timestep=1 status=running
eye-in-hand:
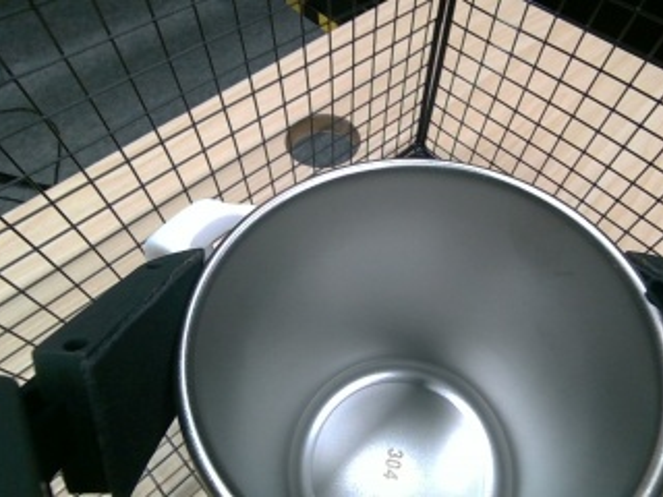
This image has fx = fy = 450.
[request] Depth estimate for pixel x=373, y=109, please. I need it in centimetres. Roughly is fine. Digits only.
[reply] 32
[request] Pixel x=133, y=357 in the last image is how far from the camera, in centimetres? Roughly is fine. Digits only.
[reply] 7
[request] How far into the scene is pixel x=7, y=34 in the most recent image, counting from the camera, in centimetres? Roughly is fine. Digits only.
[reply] 149
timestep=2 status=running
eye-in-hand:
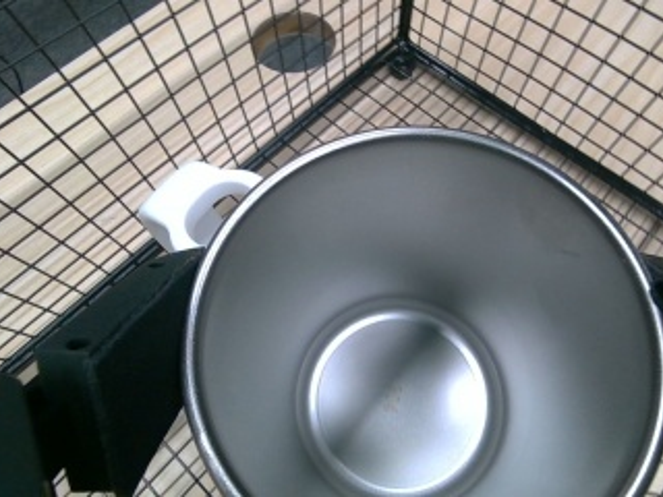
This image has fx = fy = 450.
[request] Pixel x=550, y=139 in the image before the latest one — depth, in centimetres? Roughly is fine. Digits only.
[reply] 30
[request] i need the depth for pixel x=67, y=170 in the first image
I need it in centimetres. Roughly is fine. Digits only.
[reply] 112
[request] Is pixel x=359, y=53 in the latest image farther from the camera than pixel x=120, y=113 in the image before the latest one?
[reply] No
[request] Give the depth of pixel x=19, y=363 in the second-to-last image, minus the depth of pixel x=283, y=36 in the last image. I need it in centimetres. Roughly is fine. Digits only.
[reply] -4
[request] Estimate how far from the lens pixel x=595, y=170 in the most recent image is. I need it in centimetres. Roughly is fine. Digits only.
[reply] 21
